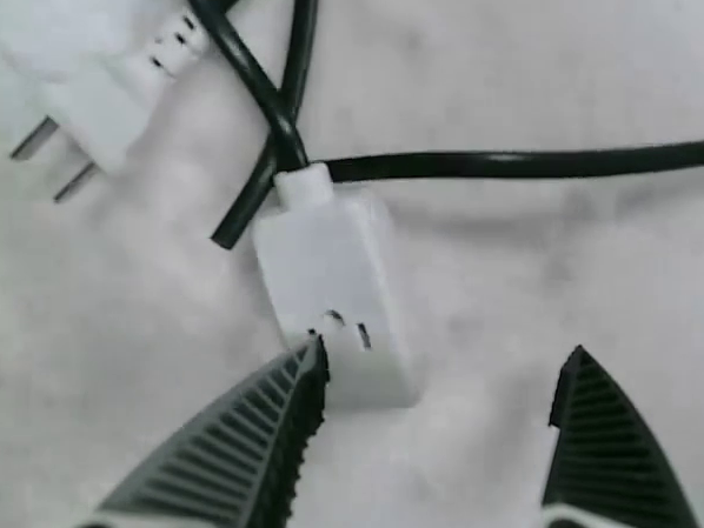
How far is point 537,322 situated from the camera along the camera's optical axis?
0.449 ft

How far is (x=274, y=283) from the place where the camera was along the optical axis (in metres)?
0.13

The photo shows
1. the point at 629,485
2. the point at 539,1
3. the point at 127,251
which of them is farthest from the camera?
the point at 127,251

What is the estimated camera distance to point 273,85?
121 millimetres

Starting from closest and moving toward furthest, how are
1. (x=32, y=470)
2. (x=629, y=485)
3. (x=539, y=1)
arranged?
(x=629, y=485), (x=539, y=1), (x=32, y=470)

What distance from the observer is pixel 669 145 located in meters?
0.11

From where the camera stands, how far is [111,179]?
0.13 meters

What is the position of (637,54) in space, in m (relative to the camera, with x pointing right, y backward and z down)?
(0.063, -0.117, -0.046)

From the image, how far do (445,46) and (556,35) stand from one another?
0.02 meters

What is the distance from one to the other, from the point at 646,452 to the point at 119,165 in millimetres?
126

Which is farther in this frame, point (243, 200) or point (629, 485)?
point (243, 200)

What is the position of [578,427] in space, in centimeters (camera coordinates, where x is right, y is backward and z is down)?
(4.2, -9.9, 3.0)

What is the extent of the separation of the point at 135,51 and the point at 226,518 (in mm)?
101

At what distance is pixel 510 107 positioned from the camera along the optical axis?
0.398 feet

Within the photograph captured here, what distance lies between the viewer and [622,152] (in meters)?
0.11

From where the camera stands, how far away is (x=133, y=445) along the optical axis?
0.509 feet

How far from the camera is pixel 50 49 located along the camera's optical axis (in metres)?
0.12

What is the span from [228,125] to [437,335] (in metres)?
0.07

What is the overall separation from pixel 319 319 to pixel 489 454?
6.3cm

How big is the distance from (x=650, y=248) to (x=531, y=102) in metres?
0.05

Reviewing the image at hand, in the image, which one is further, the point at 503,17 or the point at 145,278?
the point at 145,278

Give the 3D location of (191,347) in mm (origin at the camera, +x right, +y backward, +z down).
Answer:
(-43, -144, 23)
